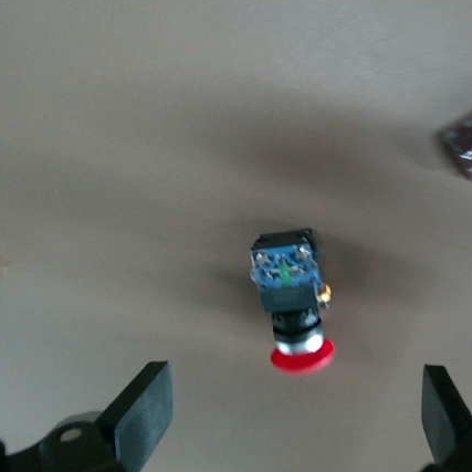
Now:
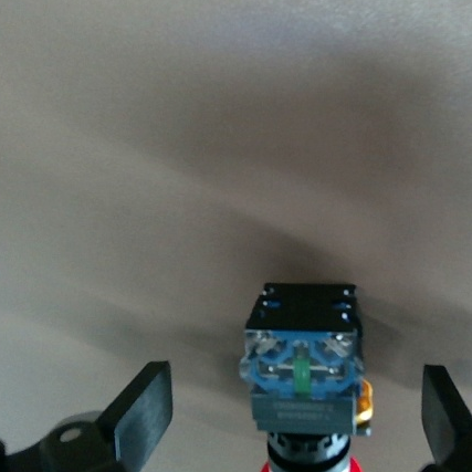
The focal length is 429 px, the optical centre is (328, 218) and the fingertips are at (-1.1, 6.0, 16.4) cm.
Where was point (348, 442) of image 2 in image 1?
[319, 319]
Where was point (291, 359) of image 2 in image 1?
[277, 266]
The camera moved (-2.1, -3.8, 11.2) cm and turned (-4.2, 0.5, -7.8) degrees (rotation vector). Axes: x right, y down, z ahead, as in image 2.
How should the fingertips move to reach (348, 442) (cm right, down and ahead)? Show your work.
Match in image 1: (319, 319)
Lens distortion: small
With the camera's turn undone = (319, 319) rotated by (4.2, -0.5, 7.8) degrees = (304, 284)
Disparity in y = 284 - 442 = -158 px
Pixels from centre = 284 - 218 = 66 px
Depth = (focal length * move down - pixels from centre * move ahead) / disparity = (429 * (-3.8) - 66 * 11.2) / (-158) = (-1630.2 - 739.2) / (-158) = -2369.4 / (-158) = 15.0 cm
Right of the camera = (x - centre x) * depth / focal length = (348 - 328) * 15.0 / 429 = 0.7 cm
Down from the camera = (y - centre y) * depth / focal length = (442 - 218) * 15.0 / 429 = 7.8 cm
Offset = (right, down, depth) - fingertips = (0.7, 7.8, 15.0) - (-1.1, 6.0, 16.4) = (1.8, 1.8, -1.4) cm
Between the fingers? maybe
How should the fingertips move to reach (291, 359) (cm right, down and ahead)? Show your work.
Match in image 1: (277, 266)
Lens distortion: small
With the camera's turn undone = (277, 266) rotated by (4.2, -0.5, 7.8) degrees = (270, 227)
Disparity in y = 227 - 359 = -132 px
Pixels from centre = 227 - 218 = 9 px
Depth = (focal length * move down - pixels from centre * move ahead) / disparity = (429 * (-3.8) - 9 * 11.2) / (-132) = (-1630.2 - 100.8) / (-132) = -1731 / (-132) = 13.1 cm
Right of the camera = (x - centre x) * depth / focal length = (291 - 328) * 13.1 / 429 = -1.1 cm
Down from the camera = (y - centre y) * depth / focal length = (359 - 218) * 13.1 / 429 = 4.3 cm
Offset = (right, down, depth) - fingertips = (-1.1, 4.3, 13.1) - (-1.1, 6.0, 16.4) = (0.0, -1.7, -3.3) cm
Between the fingers? no
